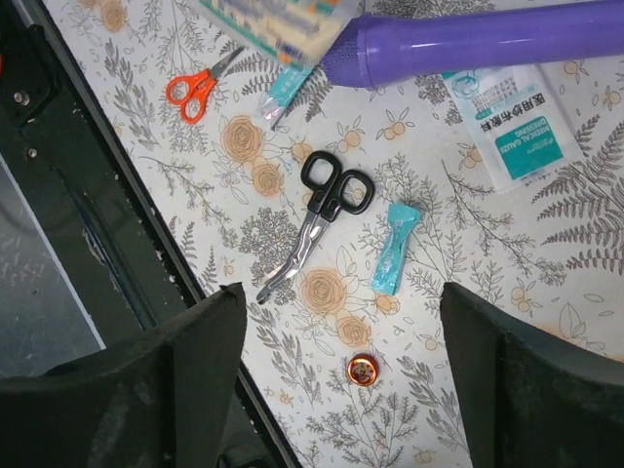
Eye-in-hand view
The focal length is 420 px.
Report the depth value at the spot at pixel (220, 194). 38.3 centimeters
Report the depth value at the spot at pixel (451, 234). 30.9 centimeters
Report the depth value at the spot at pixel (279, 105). 34.2 centimeters
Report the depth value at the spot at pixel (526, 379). 7.6 centimeters
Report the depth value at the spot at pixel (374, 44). 27.0 centimeters
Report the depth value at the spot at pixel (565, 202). 27.6 centimeters
